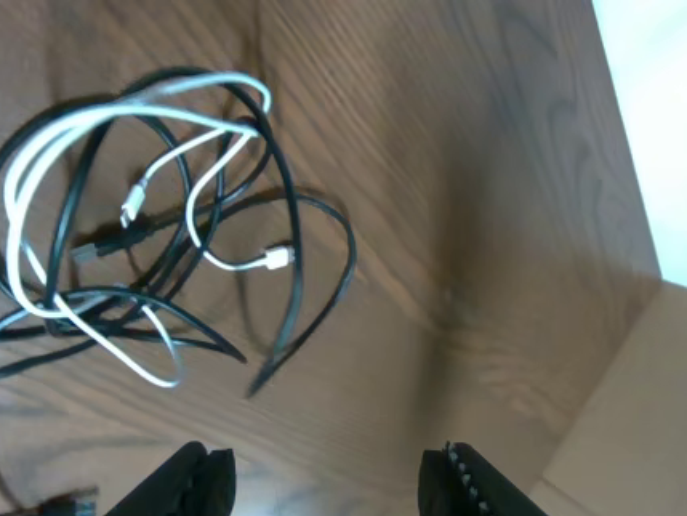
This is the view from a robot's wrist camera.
**Give the horizontal offset in the image from the fingertips to the small plug at (x=71, y=510).**
17.0 cm to the left

**How far must the end effector move forward until its tips are level with the small plug at (x=71, y=510)?**
17.0 cm

**in the cam frame, jaws up or down toward the small plug at (x=71, y=510)**
down

